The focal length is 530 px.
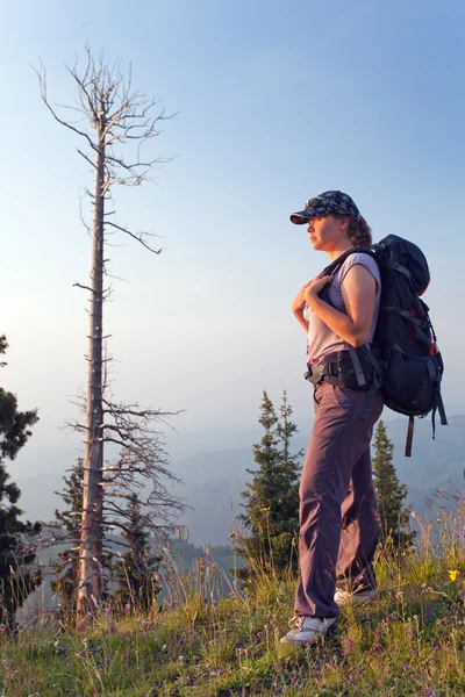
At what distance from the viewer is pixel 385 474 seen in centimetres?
2652

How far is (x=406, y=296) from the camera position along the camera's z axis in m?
3.15

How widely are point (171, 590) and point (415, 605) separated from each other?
6.35 feet

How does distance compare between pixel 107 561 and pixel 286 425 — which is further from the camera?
pixel 286 425

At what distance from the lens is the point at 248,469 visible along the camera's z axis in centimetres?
2736

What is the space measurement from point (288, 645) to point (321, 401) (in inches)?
53.9

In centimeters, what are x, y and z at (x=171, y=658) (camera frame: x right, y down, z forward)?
(-38, 191, 329)

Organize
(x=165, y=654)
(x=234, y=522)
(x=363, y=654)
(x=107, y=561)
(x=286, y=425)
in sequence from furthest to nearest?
(x=286, y=425) → (x=107, y=561) → (x=234, y=522) → (x=165, y=654) → (x=363, y=654)

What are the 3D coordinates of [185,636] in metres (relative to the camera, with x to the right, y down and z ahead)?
(-0.31, 1.90, 3.54)

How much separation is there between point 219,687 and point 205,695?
10 cm

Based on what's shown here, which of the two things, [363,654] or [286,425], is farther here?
[286,425]

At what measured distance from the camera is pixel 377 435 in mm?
29438

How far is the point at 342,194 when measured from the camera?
3.35 metres

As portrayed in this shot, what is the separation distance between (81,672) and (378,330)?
8.99ft

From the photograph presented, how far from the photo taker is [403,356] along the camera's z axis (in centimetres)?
309

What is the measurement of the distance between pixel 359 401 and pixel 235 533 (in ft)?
6.63

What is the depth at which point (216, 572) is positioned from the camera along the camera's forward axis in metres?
4.24

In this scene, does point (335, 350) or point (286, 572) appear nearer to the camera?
point (335, 350)

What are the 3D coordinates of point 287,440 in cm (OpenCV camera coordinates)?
(289, 484, 2800)

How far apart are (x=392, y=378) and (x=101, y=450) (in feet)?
34.7

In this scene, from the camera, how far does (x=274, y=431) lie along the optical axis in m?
27.8

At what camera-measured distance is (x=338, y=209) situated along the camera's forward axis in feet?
10.8

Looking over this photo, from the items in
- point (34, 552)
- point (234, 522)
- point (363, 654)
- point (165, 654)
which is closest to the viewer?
point (363, 654)
